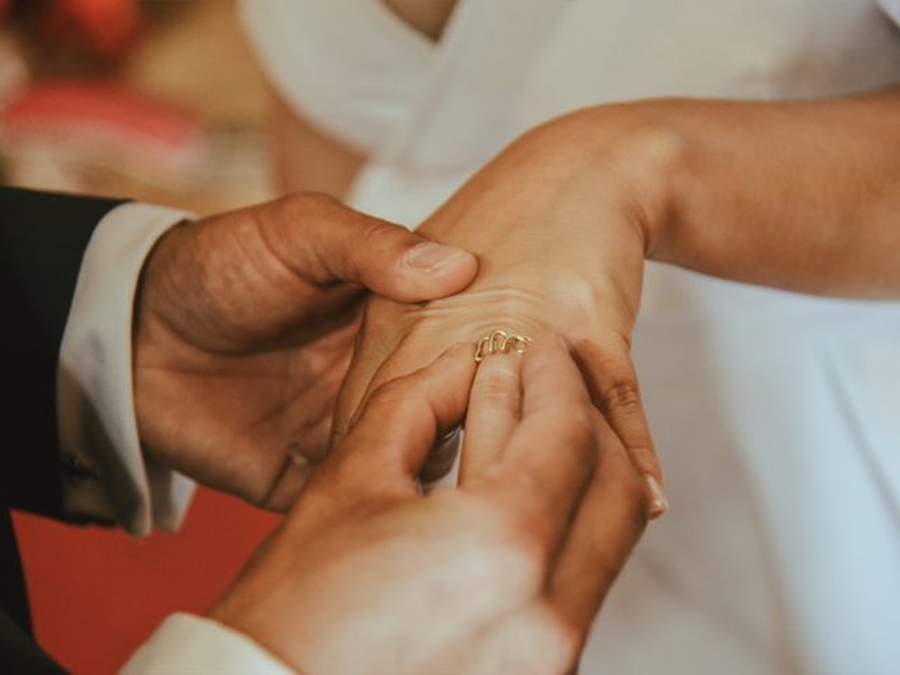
What's the distance between the white shirt cuff at (110, 384) and the gold ring at (499, 345) (metres)? Answer in JSON. -> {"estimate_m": 0.163}
Is pixel (439, 71) less than 0.39 meters away from where the picture was taken? Answer in JSON. -> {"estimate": false}
Can you tell how far the gold ring at (499, 345) is from the camera (metres)? Answer in JSON. -> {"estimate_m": 0.440}
